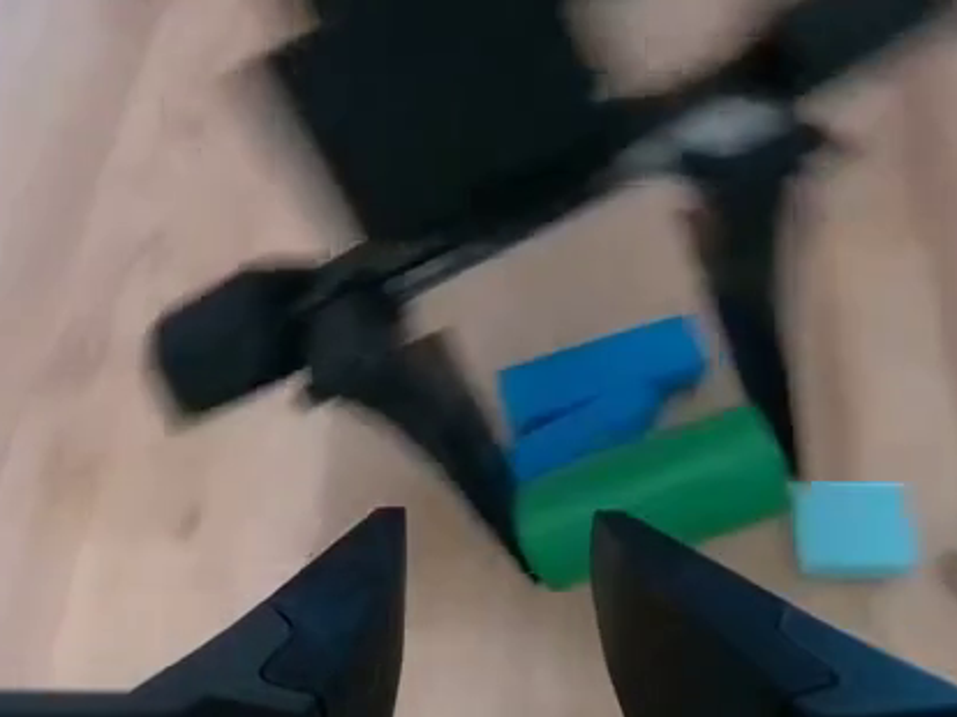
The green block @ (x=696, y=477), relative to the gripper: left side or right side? right
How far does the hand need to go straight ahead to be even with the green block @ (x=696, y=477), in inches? 2.3
